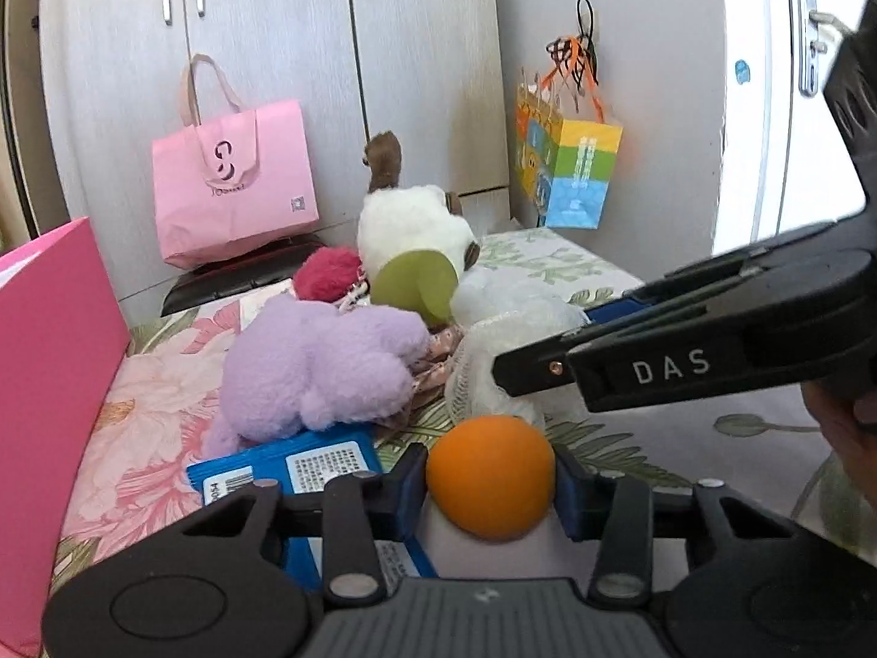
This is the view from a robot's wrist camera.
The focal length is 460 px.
Tell me how far into the scene the purple plush toy at column 314, row 366 sits, measured from the camera. In mm, please. -> The depth is 170 millimetres.
Could you figure out which of the blue packet at column 304, row 460 and the orange foam ball at column 490, row 473 is farther away? -> It's the blue packet.
To pick up the orange foam ball at column 490, row 473, how wide is it across, in mm? -> About 39 millimetres.
